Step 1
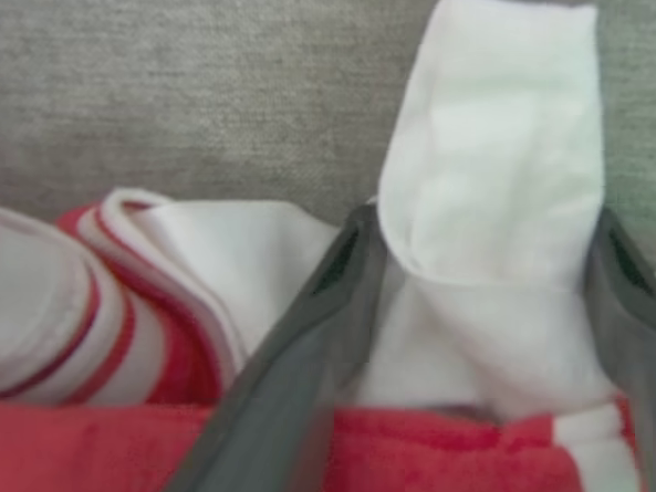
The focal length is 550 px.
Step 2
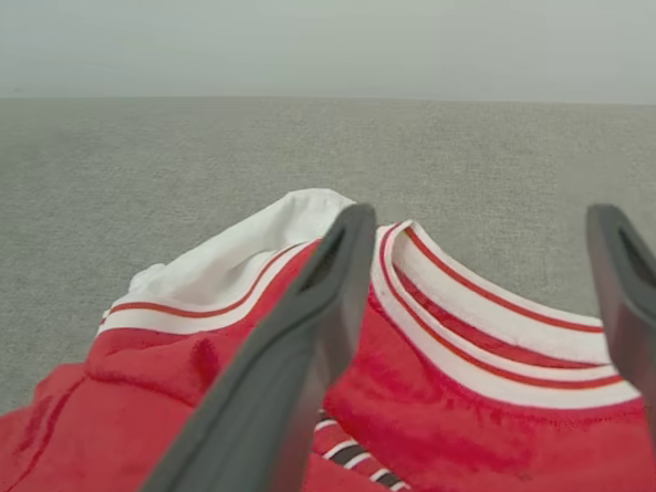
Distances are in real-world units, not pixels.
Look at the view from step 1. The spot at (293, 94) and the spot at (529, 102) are 4 centimeters apart.
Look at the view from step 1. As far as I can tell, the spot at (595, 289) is 8 centimeters from the camera.
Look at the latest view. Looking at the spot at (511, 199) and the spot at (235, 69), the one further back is the spot at (235, 69).
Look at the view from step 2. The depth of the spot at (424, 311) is 24 centimeters.
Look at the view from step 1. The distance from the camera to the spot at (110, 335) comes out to 8 centimeters.
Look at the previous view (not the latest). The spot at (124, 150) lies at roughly 10 centimeters from the camera.
